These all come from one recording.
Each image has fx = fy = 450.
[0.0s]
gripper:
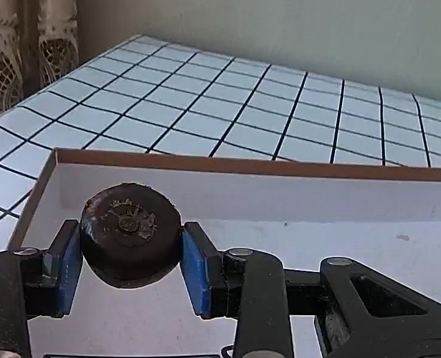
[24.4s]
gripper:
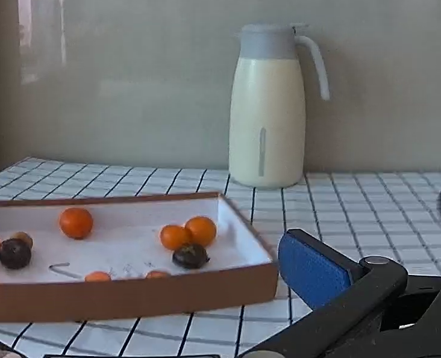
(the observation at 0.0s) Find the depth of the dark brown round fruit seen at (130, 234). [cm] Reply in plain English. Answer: The dark brown round fruit seen at (130, 234) sits about 13.2 centimeters away.
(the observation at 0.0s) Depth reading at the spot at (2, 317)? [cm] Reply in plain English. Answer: The spot at (2, 317) sits about 7.1 centimeters away.
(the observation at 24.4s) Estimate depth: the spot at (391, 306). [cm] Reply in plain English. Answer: It's about 9.3 centimeters away.
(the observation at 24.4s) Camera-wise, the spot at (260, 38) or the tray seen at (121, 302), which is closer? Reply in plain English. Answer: It looks like the tray seen at (121, 302) is nearer.
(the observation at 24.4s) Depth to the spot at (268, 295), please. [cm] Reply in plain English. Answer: Looks like 44.8 centimeters.
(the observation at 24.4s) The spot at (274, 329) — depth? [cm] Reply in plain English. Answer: 40.8 centimeters or so.
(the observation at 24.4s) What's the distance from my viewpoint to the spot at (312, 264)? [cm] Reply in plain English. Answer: Somewhere near 12.2 centimeters.
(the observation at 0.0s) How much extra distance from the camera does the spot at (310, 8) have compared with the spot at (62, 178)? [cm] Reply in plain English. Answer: 27.2 centimeters.
